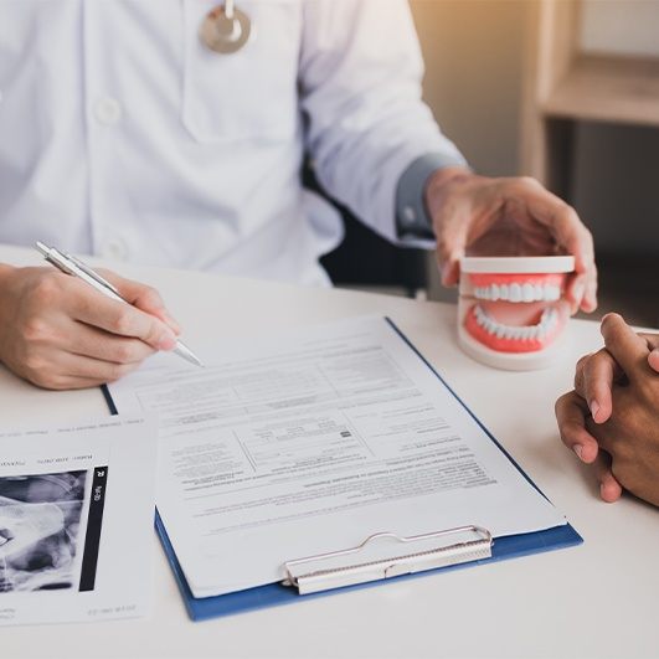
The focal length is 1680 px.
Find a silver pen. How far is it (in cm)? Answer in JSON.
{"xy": [99, 286], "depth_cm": 104.8}
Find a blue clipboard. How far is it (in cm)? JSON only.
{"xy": [288, 593], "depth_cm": 86.4}
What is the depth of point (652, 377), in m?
0.95
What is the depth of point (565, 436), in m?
0.97
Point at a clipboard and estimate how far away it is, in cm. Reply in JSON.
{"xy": [370, 567], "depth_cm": 87.2}
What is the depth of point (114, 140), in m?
1.29
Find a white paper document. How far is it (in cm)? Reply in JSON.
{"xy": [315, 452], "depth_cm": 96.7}
